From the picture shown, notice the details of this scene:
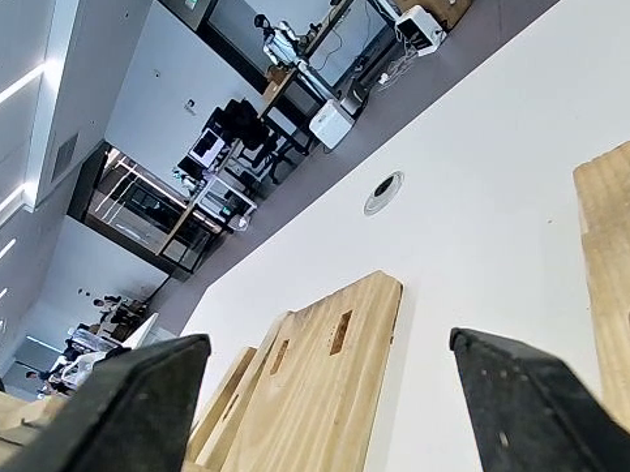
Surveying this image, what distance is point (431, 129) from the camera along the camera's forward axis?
0.448 m

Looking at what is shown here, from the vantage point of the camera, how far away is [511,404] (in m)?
0.064

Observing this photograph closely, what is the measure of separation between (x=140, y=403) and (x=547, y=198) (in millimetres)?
241

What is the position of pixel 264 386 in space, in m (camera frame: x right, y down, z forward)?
(-0.045, 0.132, 0.334)

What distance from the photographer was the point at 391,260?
1.120ft

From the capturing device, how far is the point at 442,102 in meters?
0.461

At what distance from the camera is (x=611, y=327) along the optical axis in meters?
0.137

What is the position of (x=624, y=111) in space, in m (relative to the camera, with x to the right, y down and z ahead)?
(0.176, -0.070, 0.229)

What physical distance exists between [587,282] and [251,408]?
0.901ft

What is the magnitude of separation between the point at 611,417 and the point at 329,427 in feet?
0.593

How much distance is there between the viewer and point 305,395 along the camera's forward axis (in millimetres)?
261

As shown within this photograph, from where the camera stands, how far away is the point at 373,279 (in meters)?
0.290

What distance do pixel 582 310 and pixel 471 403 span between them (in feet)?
0.395

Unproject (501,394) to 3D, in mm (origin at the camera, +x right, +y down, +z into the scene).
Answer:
(35, 29, 68)

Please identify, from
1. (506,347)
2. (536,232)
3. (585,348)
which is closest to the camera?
(506,347)

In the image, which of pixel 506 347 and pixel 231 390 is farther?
pixel 231 390

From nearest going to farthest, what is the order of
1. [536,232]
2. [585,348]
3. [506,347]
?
[506,347]
[585,348]
[536,232]

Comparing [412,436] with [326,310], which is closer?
[412,436]

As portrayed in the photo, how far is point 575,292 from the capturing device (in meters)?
0.175

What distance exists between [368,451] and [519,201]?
180 mm

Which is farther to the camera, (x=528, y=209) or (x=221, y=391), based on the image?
(x=221, y=391)

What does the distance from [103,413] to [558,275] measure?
20.1cm

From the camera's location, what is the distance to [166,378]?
0.076 m
